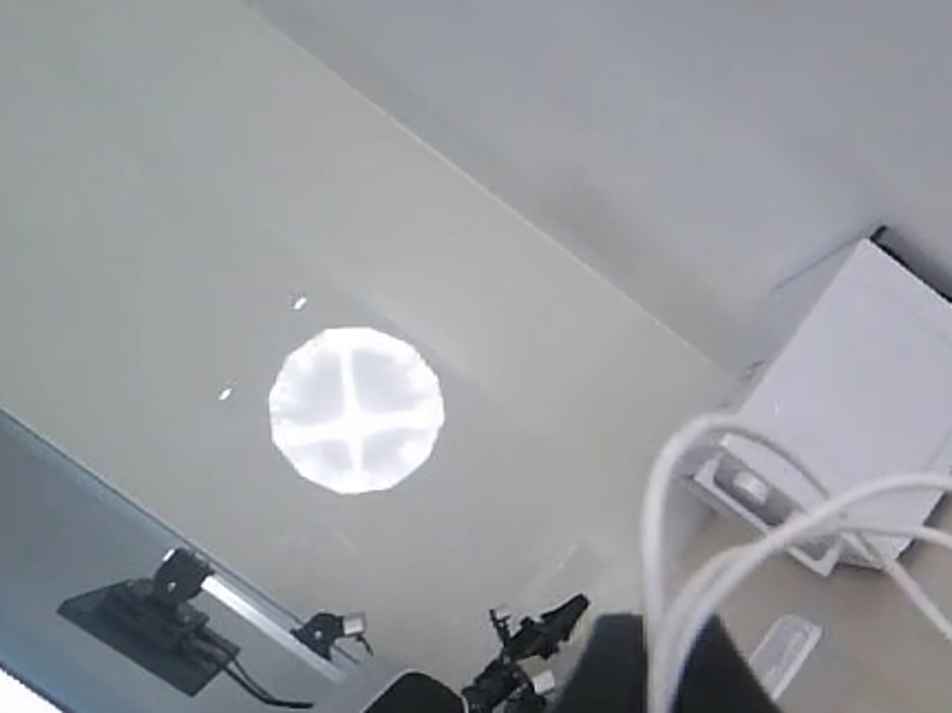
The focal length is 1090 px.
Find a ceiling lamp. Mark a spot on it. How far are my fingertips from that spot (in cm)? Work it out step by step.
Where the fingertips would meet: pixel (652, 694), depth ≈ 12.0 cm
Ceiling lamp: pixel (354, 407), depth ≈ 218.5 cm
Ahead = object depth − fingertip depth = 218.5 − 12.0 = 206.5 cm
Right of the fingertips ≈ -57.1 cm
Down from the fingertips ≈ 0.2 cm
Total distance = √(ahead² + right² + down²) = √(206.5² + (-57.1)² + 0.2²) = 214.2 cm
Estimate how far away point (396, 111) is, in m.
2.18
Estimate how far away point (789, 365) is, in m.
1.27
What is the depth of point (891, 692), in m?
1.08
